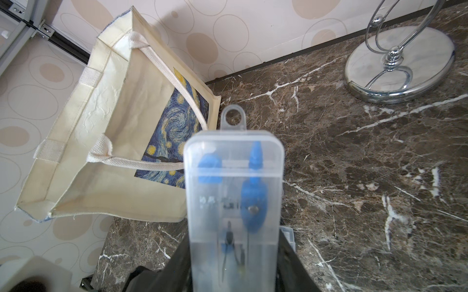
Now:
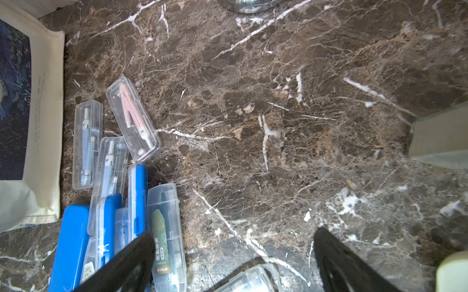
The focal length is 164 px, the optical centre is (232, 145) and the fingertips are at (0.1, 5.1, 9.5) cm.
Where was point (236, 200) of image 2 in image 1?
[350, 265]
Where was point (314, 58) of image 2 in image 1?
[457, 156]
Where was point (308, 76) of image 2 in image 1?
[449, 173]
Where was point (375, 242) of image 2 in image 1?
out of view
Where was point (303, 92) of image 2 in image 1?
[440, 187]
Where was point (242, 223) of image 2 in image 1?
[356, 289]
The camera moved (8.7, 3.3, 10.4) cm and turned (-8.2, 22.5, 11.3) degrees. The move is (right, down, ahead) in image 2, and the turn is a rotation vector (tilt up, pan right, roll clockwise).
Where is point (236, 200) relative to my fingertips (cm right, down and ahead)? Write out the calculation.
Match in image 1: (350, 265)
Lens distortion: small
Corrected for the turn = (350, 265) rotated by (8.2, -22.5, -11.3) degrees = (279, 202)
Shift in x = 279 − 236 = 43 px
Pixels from centre = 279 − 232 = 47 px
Depth = (focal length × move right − pixels from centre × move ahead) ÷ shift = (164 × 8.7 − 47 × 10.4) ÷ 43 = (1426.8 − 488.8) ÷ 43 = 938 ÷ 43 = 21.8 cm
Right of the camera ≈ 0.4 cm
Down from the camera ≈ 6.9 cm
Offset = (right, down, depth) − fingertips = (0.4, 6.9, 21.8) − (0.1, 5.1, 9.5) = (0.3, 1.8, 12.3) cm
Between the fingers? no
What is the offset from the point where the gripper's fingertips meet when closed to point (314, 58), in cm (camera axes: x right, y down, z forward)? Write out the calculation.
Match in image 1: (457, 156)
Lens distortion: small, but non-square pixels can throw off triangulation
Estimated depth ≈ 21.9 cm
Right of the camera ≈ 10.8 cm
Down from the camera ≈ -10.9 cm
Offset = (right, down, depth) − fingertips = (10.8, -10.9, 21.9) − (0.1, 5.1, 9.5) = (10.7, -16.0, 12.4) cm
Between the fingers? no
